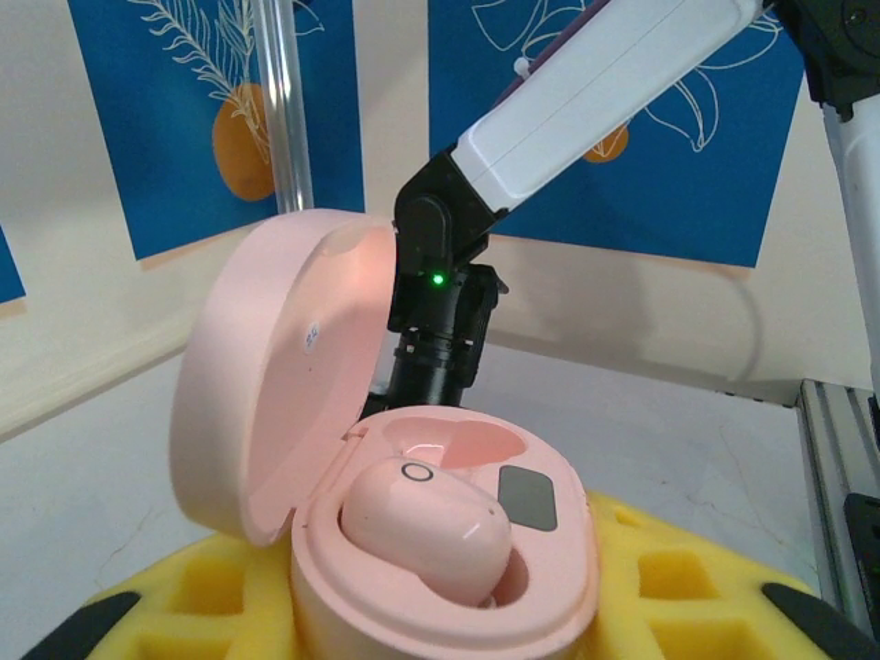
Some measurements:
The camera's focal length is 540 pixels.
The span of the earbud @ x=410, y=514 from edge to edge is 1.2 centimetres.
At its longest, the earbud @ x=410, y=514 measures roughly 2.1 centimetres.
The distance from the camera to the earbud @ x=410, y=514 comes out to 6.1 centimetres.
